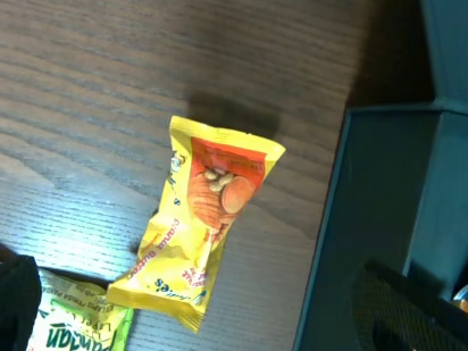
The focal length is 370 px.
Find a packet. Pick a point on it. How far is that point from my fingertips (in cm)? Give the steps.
Where the fingertips would meet: at (190, 277), depth ≈ 9.5 cm
Packet: at (225, 158), depth ≈ 19.3 cm
Forward = object depth − fingertip depth = 19.3 − 9.5 = 9.8 cm
Right of the fingertips ≈ 1.7 cm
Down from the fingertips ≈ -2.8 cm
Total distance = √(forward² + right² + down²) = √(9.8² + 1.7² + (-2.8)²) = 10.3 cm
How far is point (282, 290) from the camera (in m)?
0.240
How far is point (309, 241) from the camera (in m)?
0.238
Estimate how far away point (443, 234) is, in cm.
23.7
